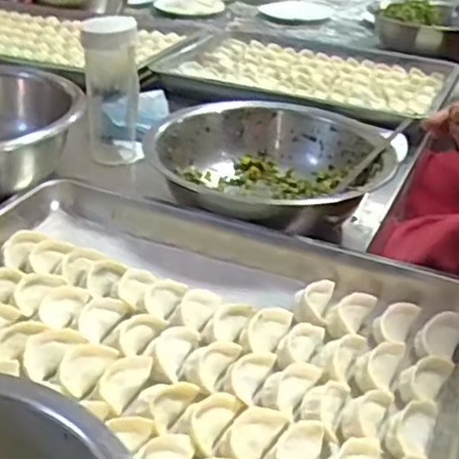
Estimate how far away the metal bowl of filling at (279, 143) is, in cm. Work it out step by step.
Edge pixels: (152, 128), (377, 188)
Real span: about 28.0 cm
Span in the image = sqrt((377 - 152)^2 + (188 - 128)^2) = 233 px
Focal length: about 660 px
Depth = focal length * real span / span in the image = 660 * 28.0 / 233 = 79.3 cm
